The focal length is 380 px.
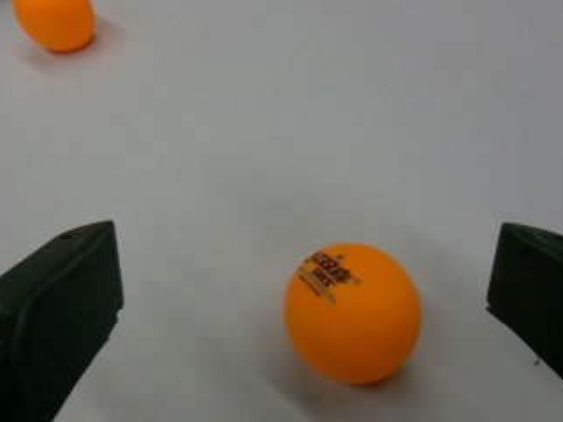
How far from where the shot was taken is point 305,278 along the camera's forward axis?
10.6cm

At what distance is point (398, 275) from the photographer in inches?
4.08

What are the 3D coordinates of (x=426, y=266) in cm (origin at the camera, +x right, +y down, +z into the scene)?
(5.4, 2.1, 14.3)

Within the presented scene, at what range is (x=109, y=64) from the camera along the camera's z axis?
214 mm

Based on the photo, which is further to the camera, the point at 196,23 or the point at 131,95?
the point at 196,23

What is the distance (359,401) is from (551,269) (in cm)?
7.0

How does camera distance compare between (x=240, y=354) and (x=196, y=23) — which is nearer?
(x=240, y=354)

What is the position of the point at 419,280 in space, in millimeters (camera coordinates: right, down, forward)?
(50, 25, 140)

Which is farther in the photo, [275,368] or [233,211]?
[233,211]

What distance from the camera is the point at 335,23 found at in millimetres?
232

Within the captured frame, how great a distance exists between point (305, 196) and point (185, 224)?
51mm

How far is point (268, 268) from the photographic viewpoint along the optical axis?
0.144 m

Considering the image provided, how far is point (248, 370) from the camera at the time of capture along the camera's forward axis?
12.4 centimetres

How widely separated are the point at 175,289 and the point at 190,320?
14 millimetres

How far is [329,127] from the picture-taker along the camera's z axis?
7.22 inches

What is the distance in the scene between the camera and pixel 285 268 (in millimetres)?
143

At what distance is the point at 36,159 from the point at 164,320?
106 millimetres
